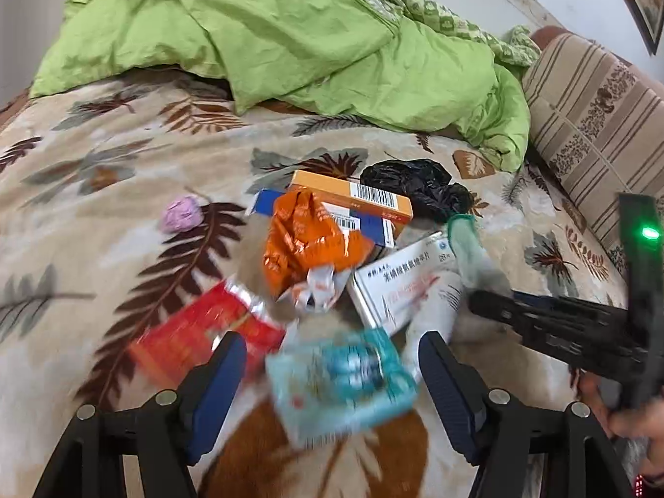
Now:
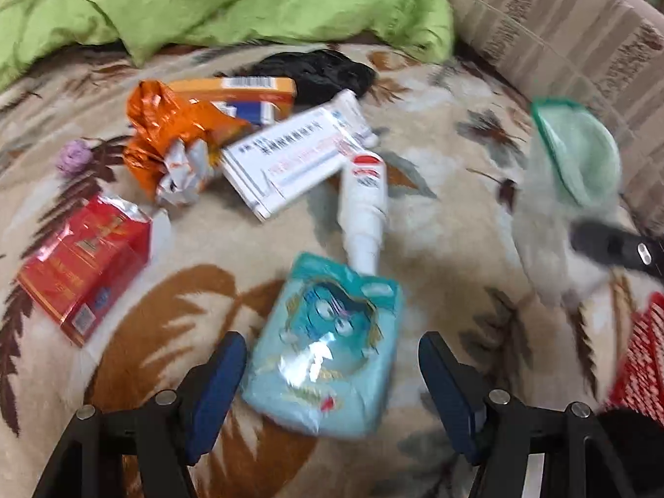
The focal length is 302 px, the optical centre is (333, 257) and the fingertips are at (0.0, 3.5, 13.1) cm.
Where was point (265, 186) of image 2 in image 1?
[384, 313]
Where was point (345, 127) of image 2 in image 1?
[447, 259]
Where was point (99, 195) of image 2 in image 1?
[223, 281]
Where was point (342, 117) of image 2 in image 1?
[446, 249]
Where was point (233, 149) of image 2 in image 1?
[363, 273]
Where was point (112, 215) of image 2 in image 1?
[240, 310]
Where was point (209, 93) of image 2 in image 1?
[336, 197]
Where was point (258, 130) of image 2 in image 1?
[382, 254]
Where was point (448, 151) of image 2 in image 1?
[517, 284]
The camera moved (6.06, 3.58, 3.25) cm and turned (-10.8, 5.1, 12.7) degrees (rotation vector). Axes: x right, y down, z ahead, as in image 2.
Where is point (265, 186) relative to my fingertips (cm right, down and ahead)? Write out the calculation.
Same point in image 1: (384, 313)
Lens distortion: small
Without the rotation = (384, 313) rotated by (10.8, -5.1, -12.7) degrees = (361, 246)
Shift in x = 361 − 265 = 96 px
Pixels from centre = 361 − 333 = 28 px
Depth = (focal length × move right − pixels from centre × move ahead) ÷ shift = (302 × 6.06 − 28 × 3.25) ÷ 96 = (1830.12 − 91) ÷ 96 = 1739.12 ÷ 96 = 18.1 cm
Right of the camera ≈ -4.2 cm
Down from the camera ≈ -4.4 cm
From the fingertips = (right, down, depth) − fingertips = (-4.2, -4.4, 18.1) − (0.0, 3.5, 13.1) = (-4.2, -7.9, 5.0) cm
Is that point where the fingertips would close? no
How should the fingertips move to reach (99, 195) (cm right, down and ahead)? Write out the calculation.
Same point in image 1: (223, 281)
Lens distortion: too large to triangulate
Estimated depth ≈ 14.0 cm
Right of the camera ≈ -14.3 cm
Down from the camera ≈ -3.7 cm
From the fingertips = (right, down, depth) − fingertips = (-14.3, -3.7, 14.0) − (0.0, 3.5, 13.1) = (-14.3, -7.2, 0.9) cm
Is that point where the fingertips would close? no
